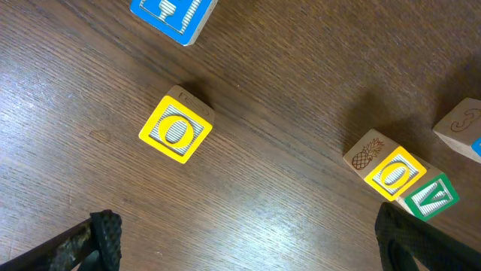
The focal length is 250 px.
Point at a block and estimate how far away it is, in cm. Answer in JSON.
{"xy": [177, 127], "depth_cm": 13.3}
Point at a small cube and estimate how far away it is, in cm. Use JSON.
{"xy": [431, 196], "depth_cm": 16.1}
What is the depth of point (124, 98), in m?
0.15
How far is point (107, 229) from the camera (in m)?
0.08
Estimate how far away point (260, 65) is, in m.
0.15
